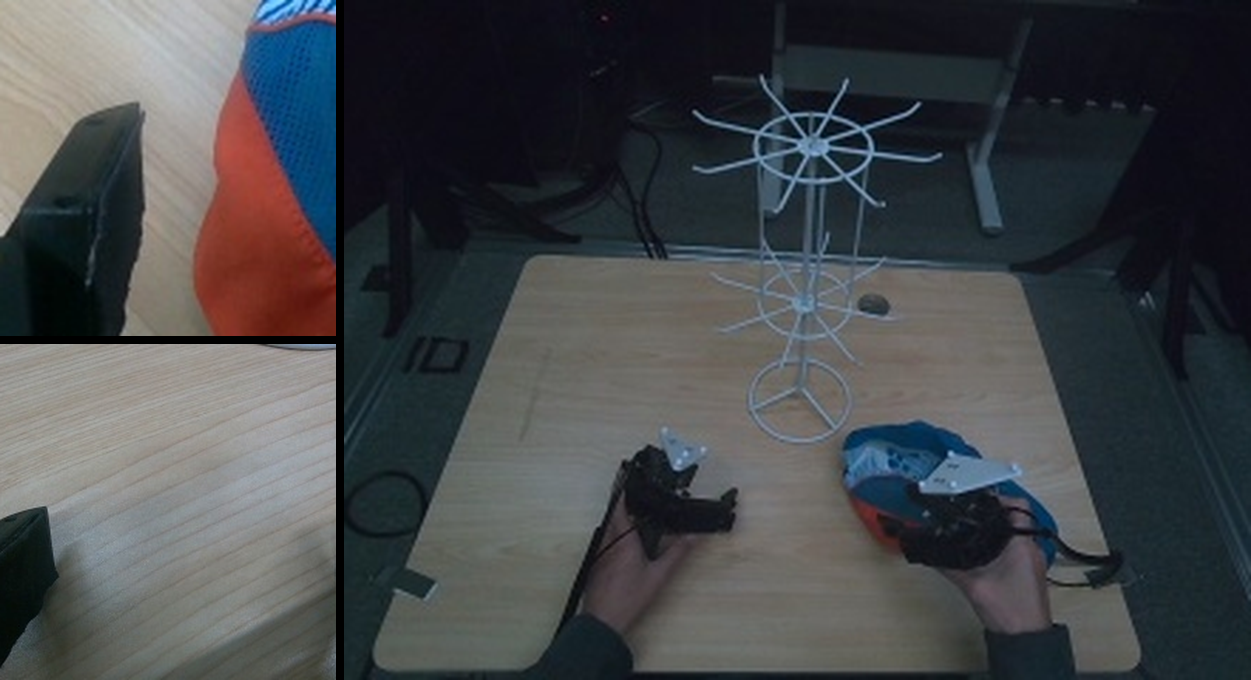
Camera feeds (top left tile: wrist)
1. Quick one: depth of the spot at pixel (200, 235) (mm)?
167 millimeters from the camera.
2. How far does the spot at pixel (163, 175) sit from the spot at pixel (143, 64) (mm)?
40 millimeters or so.
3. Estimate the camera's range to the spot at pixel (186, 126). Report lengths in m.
0.19 meters, roughly.
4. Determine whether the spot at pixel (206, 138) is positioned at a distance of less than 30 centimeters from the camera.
Yes.
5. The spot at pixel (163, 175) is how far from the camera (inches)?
Approximately 7 inches.
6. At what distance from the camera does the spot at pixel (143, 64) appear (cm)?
Looks like 20 centimeters.
